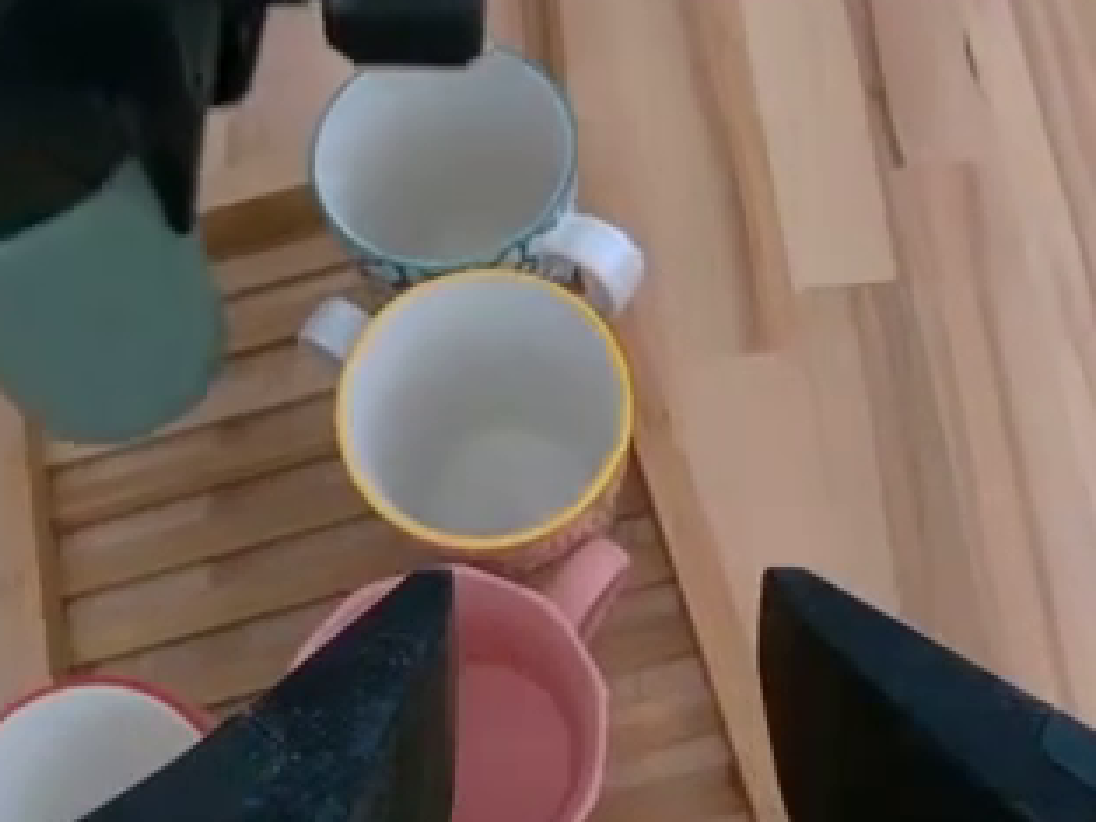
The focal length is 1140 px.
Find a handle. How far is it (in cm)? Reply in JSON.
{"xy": [586, 239], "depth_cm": 35.3}
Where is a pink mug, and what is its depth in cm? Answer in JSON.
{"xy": [509, 739], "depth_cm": 38.6}
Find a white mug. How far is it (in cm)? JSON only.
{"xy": [82, 739], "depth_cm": 30.8}
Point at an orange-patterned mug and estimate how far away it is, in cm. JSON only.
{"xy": [488, 411], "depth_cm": 40.4}
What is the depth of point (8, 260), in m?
0.285
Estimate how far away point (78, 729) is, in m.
0.307
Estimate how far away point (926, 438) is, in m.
0.425
